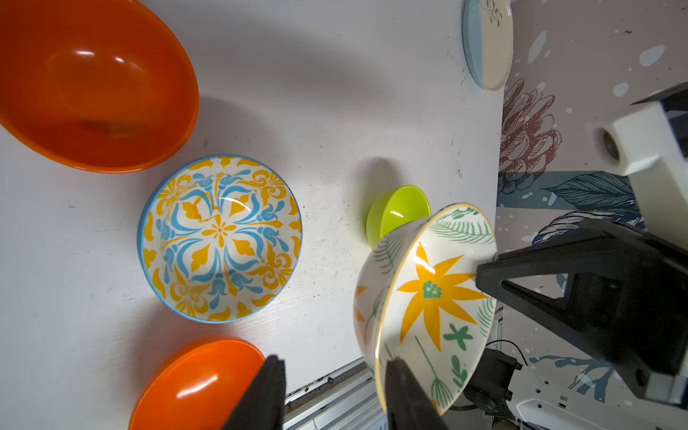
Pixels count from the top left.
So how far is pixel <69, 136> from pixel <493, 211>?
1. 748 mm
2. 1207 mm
1.
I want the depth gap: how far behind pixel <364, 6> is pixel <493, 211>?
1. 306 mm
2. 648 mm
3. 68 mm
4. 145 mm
1.
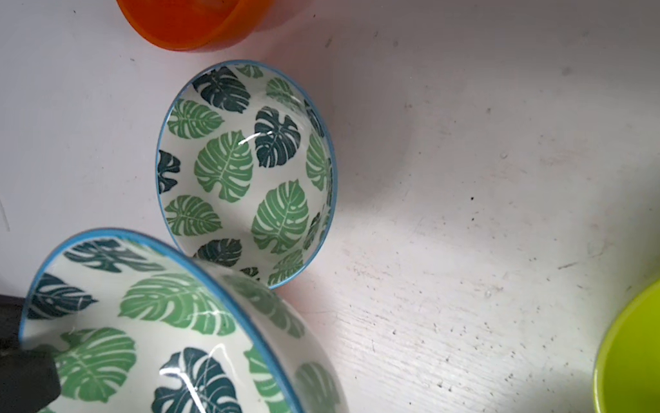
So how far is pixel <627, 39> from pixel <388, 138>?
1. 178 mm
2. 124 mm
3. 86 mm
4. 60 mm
2.
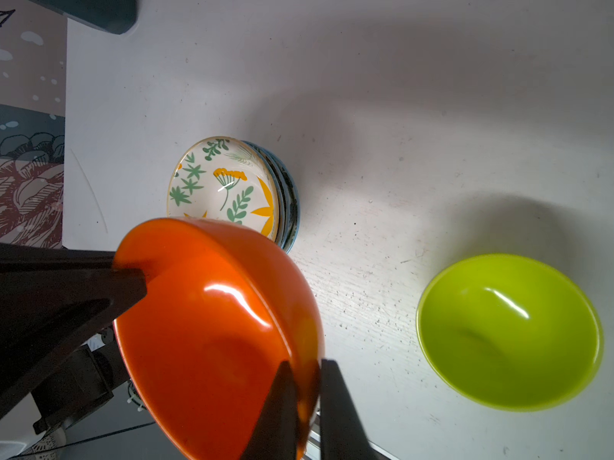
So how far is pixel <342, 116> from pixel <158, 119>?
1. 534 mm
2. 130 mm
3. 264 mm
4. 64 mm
3.
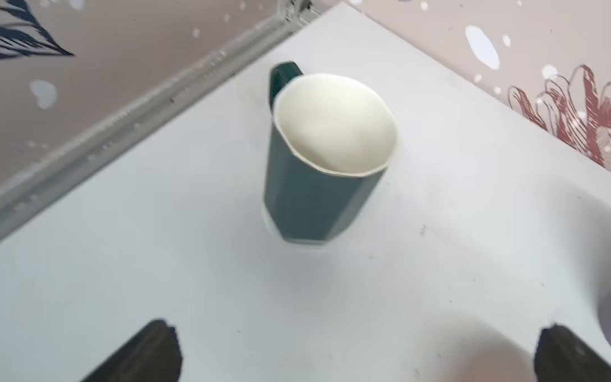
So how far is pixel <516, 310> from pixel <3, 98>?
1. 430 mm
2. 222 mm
1.
